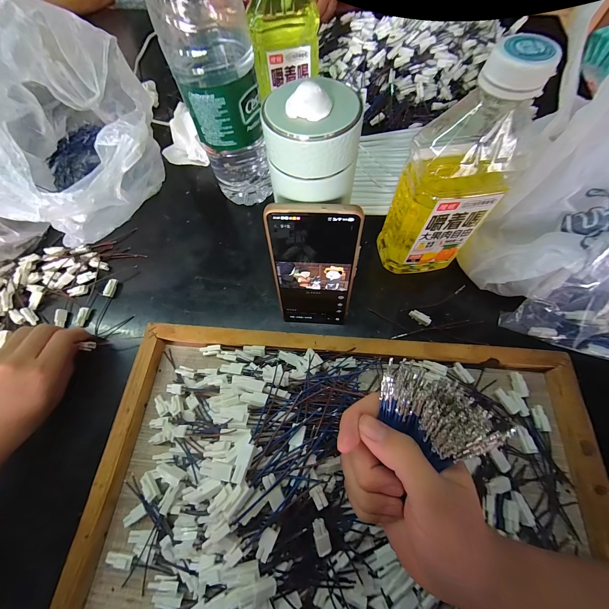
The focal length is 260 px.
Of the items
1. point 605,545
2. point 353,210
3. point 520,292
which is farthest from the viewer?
point 520,292

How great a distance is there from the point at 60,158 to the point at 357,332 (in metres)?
0.62

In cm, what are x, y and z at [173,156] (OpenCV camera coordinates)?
(-23.0, -26.1, 46.6)

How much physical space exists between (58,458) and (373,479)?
0.37m

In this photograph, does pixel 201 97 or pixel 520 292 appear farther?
pixel 520 292

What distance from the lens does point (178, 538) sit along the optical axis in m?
0.24

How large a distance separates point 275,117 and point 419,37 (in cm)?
50.8

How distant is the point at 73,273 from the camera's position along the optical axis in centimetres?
39.0

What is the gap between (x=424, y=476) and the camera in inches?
5.64

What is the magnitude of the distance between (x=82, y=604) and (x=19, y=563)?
3.79 inches

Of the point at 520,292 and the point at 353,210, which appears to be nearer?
the point at 353,210

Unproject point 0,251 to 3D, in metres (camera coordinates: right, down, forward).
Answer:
(-0.430, -0.075, 0.375)

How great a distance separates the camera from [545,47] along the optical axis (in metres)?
0.17

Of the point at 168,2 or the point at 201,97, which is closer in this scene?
the point at 168,2

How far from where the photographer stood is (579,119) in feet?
0.70

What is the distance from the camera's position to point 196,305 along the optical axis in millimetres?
364

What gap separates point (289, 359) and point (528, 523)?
0.868 feet

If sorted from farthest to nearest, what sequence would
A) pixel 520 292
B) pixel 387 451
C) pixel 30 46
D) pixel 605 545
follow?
1. pixel 30 46
2. pixel 520 292
3. pixel 605 545
4. pixel 387 451

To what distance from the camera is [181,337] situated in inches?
12.70

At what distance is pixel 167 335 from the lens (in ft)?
1.06

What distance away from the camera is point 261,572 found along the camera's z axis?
7.62 inches

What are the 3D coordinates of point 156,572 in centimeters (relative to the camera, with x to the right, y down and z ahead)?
(-13.4, 24.4, 24.1)

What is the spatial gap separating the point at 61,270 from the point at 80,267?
0.084 feet
